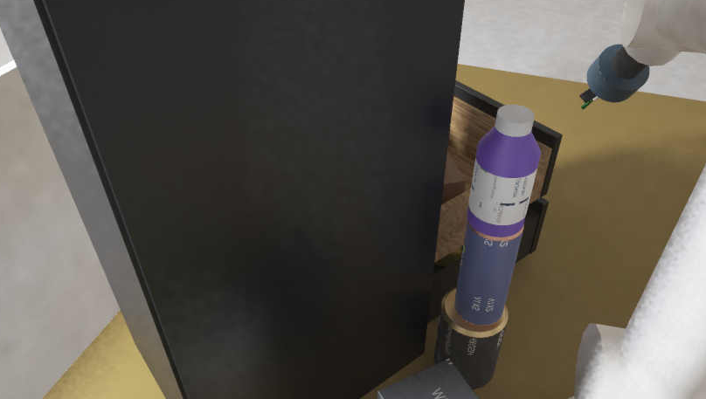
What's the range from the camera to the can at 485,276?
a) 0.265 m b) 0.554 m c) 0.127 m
b)
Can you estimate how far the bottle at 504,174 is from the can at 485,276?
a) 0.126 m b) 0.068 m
a)
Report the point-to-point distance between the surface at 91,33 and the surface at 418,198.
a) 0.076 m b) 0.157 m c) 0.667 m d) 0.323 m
d)
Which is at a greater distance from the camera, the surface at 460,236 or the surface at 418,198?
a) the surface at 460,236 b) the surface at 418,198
a)
